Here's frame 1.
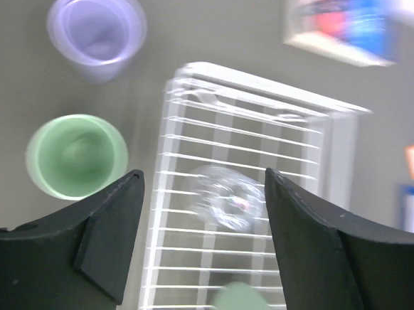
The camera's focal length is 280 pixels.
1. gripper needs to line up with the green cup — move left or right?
left
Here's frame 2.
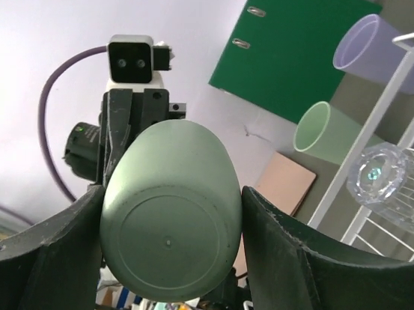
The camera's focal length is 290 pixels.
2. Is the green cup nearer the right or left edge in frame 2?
right
